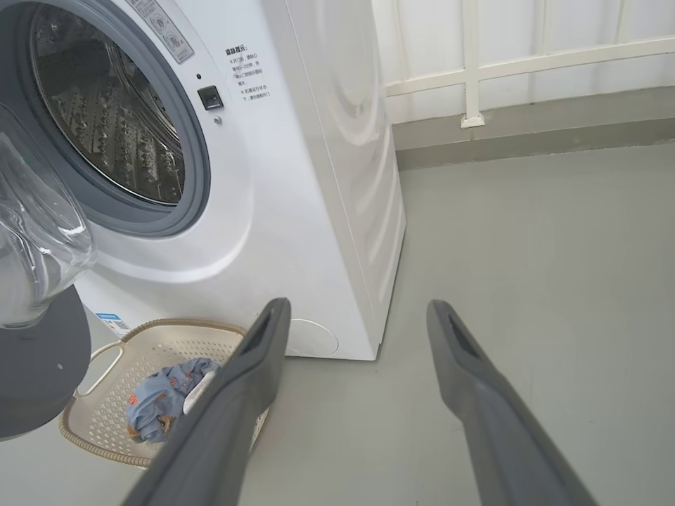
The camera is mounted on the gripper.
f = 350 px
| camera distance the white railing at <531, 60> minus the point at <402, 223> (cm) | 14 |
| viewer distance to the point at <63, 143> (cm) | 53 |
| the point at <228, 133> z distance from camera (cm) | 38 |
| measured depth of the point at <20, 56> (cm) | 45 |
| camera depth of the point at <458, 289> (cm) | 67 |
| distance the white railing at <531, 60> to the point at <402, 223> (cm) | 63 |
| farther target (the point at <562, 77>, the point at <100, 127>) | point at <562, 77> |
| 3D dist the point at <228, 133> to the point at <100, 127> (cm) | 38 |
